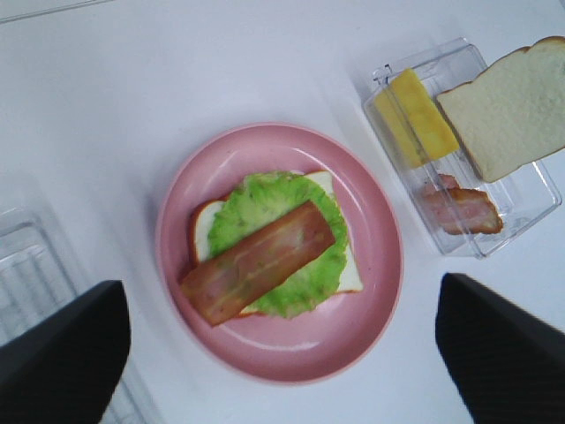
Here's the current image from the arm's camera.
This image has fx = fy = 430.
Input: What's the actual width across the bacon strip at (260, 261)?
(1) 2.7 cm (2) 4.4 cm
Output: 2
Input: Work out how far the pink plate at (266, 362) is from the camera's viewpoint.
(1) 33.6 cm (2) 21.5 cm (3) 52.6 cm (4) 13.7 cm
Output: 1
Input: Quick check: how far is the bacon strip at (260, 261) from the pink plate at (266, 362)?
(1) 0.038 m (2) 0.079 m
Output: 2
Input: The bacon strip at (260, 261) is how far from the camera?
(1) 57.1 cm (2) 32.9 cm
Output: 2
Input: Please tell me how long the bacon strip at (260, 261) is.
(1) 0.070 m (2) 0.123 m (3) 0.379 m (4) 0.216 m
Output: 2
